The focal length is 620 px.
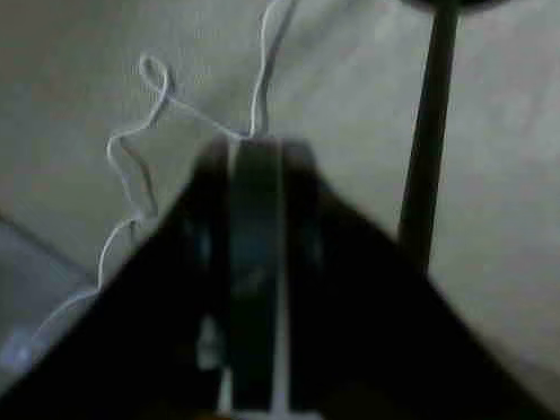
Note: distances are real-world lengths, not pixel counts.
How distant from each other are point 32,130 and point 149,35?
0.113 meters

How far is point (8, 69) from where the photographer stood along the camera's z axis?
0.343 metres

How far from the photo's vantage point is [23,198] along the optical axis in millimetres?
416

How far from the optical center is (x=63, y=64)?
332 millimetres

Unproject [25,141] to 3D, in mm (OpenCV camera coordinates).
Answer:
(-157, -42, 379)

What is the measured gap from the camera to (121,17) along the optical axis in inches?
11.97

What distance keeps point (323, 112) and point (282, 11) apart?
53 mm

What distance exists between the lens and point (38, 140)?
0.375 m

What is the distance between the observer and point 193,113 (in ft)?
1.082

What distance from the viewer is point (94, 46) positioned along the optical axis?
31.9 centimetres

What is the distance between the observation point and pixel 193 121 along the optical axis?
0.333 metres

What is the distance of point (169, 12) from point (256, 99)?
0.058 meters

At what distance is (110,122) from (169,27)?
3.00 inches

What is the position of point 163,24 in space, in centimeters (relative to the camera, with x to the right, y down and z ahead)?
(-5.6, -8.9, 30.0)

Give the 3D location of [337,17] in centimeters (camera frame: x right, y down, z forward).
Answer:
(2.5, -8.4, 27.6)

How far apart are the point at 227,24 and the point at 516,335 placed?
24.7cm

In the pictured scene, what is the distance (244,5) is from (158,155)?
0.361ft

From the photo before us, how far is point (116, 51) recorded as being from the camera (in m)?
0.318
